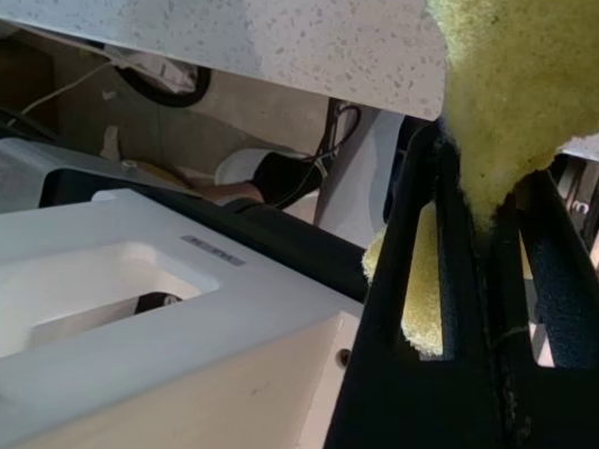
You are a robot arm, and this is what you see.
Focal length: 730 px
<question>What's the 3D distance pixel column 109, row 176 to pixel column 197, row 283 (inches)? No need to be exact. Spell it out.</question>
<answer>Five inches.</answer>
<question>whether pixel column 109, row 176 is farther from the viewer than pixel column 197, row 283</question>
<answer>Yep.</answer>
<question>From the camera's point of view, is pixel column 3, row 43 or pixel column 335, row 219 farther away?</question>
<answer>Pixel column 3, row 43.</answer>
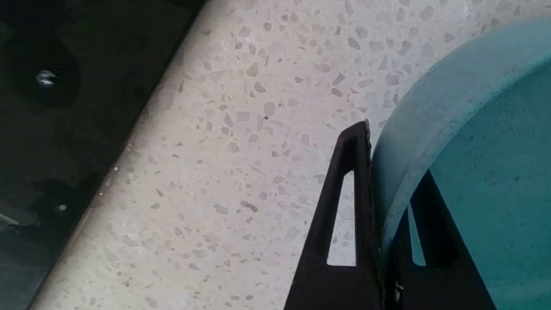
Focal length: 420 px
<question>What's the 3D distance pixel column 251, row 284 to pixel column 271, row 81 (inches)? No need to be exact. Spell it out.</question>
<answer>Three inches.</answer>
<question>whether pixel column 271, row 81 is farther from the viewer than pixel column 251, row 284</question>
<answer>Nope.</answer>
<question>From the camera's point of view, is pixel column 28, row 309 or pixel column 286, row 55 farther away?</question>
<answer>Pixel column 28, row 309.</answer>
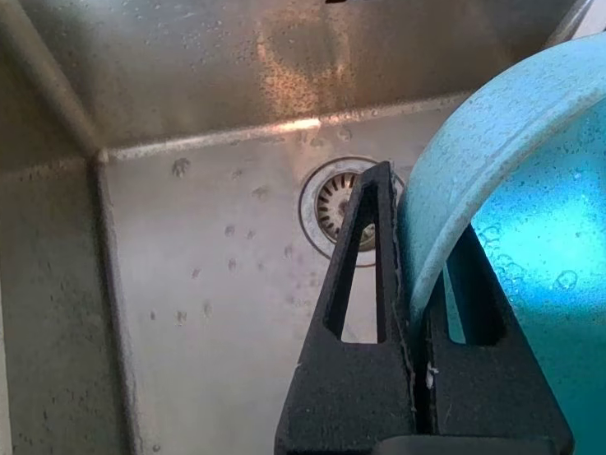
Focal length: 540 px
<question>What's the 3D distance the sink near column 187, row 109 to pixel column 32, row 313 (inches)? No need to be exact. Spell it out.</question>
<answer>Ten inches.</answer>
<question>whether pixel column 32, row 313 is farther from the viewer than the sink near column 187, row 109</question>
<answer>Nope.</answer>
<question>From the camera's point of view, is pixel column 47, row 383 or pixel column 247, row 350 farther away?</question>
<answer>Pixel column 247, row 350.</answer>
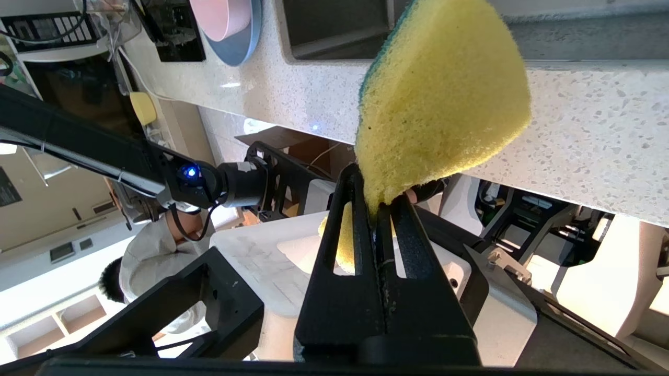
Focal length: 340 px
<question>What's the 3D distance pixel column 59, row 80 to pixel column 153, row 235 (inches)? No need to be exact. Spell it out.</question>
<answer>Twenty-four inches.</answer>
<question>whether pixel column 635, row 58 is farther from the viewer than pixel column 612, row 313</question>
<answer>Nope.</answer>
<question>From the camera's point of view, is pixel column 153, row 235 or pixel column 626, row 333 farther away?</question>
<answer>Pixel column 153, row 235.</answer>
